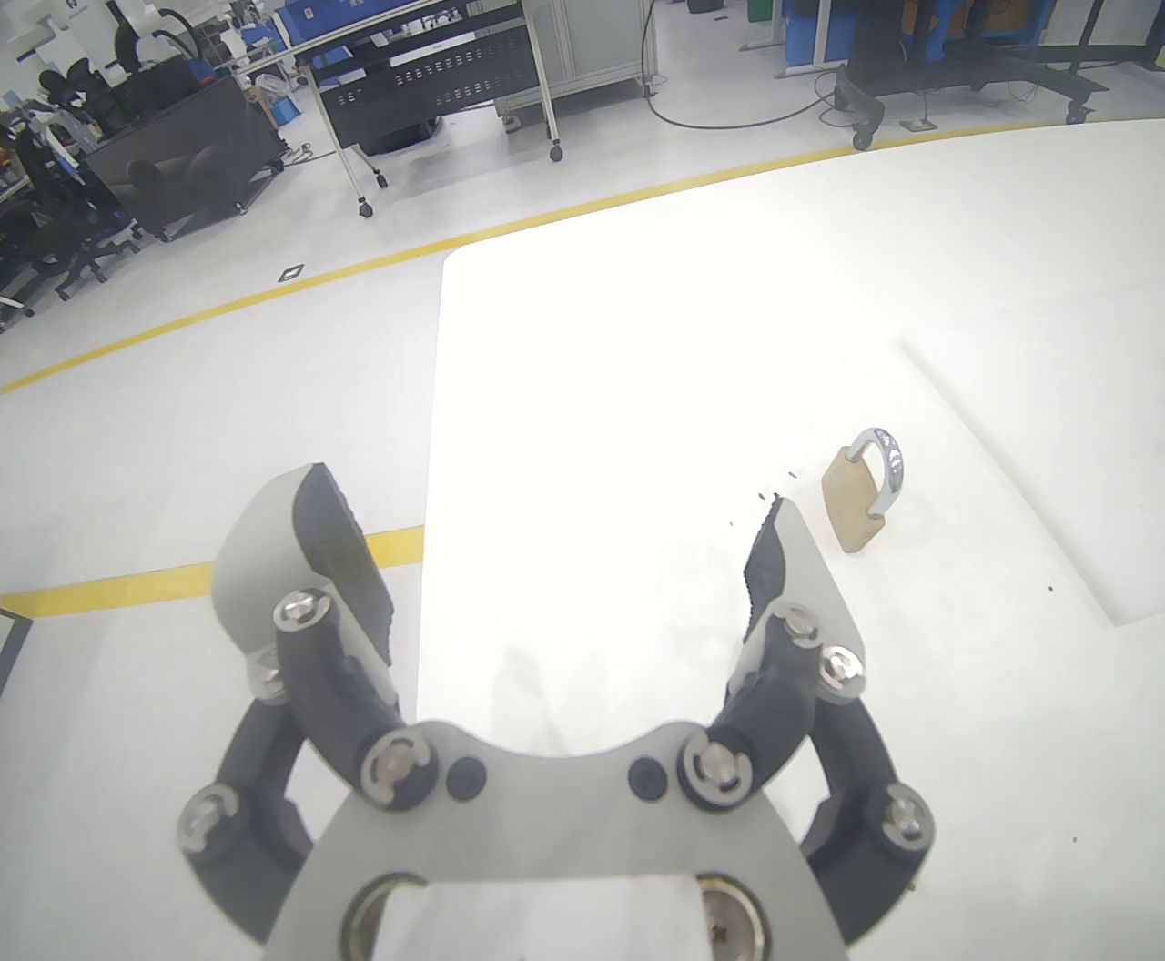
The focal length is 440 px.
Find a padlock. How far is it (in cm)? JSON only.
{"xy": [855, 510], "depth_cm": 22.2}
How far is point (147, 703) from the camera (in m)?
1.03
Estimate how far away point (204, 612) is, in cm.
116.3
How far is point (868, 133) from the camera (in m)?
1.61
